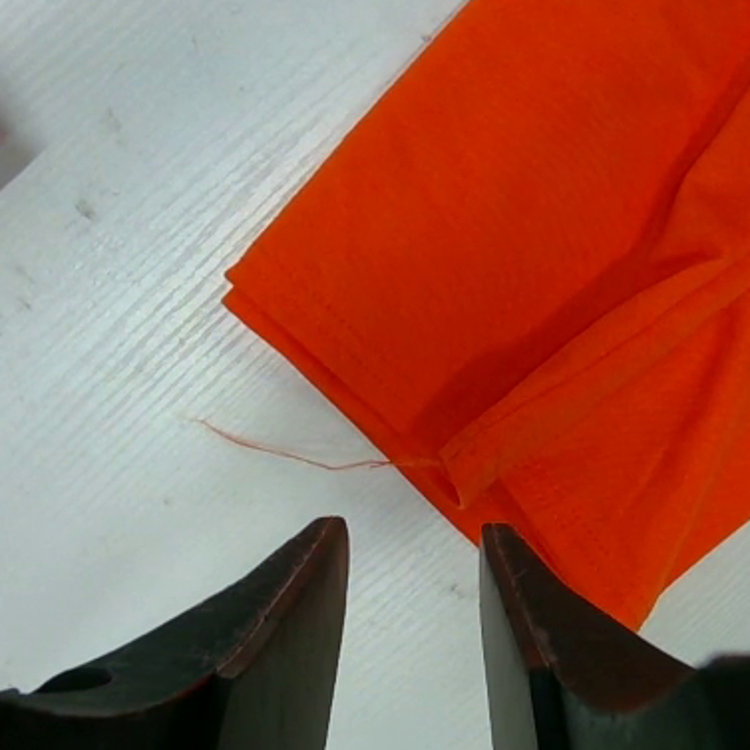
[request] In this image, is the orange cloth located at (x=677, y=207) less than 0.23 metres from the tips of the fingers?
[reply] yes
